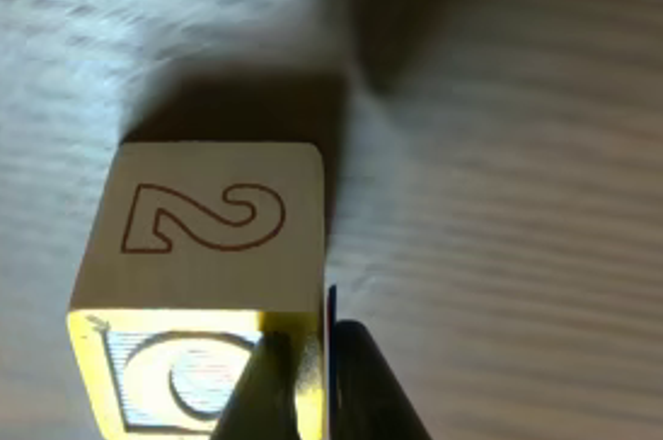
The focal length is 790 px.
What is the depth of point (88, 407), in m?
0.16
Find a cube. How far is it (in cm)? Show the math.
Position in the image: (204, 262)
Edge pixels: (73, 296), (320, 296)
Apparent size = 320 - 73 = 247 px
Physical size ≈ 3.1 cm
Distance = focal length * physical size / apparent size = 790 * 3.1 / 247 = 9.9 cm
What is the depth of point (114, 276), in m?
0.10
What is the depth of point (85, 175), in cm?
11.9
